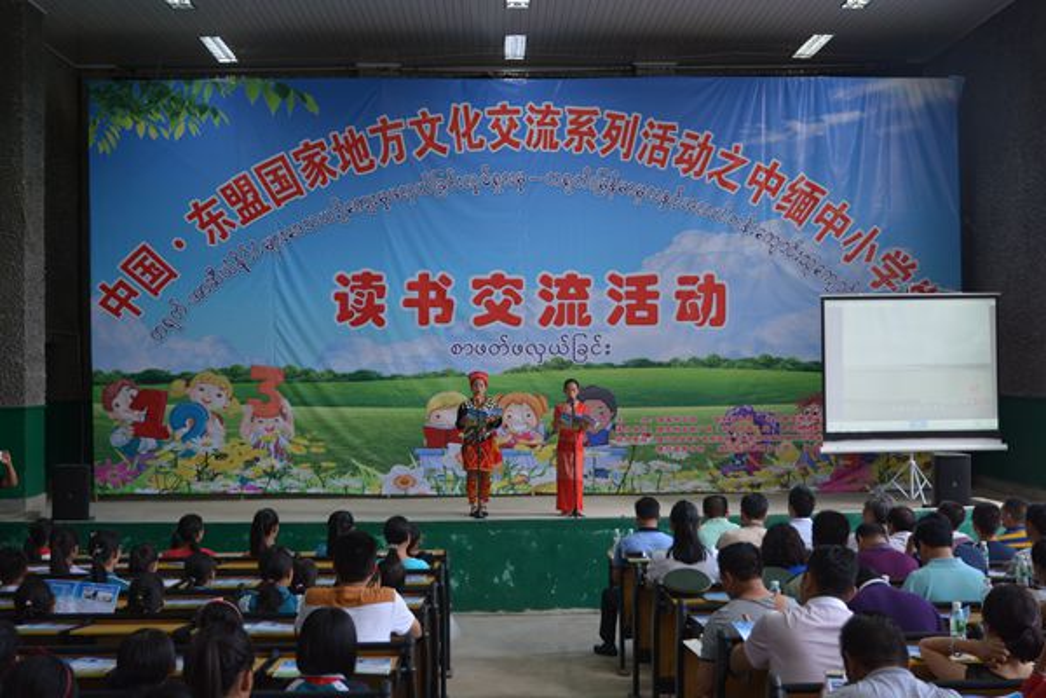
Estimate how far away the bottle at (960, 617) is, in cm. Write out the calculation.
Edges: (960, 601), (956, 638)
Actual span: about 14.4 cm
Apparent span = sqrt((960 - 956)^2 + (638 - 601)^2) = 37 px
Focal length: about 1130 px
Distance = focal length * actual span / apparent span = 1130 * 14.4 / 37 = 439.8 cm
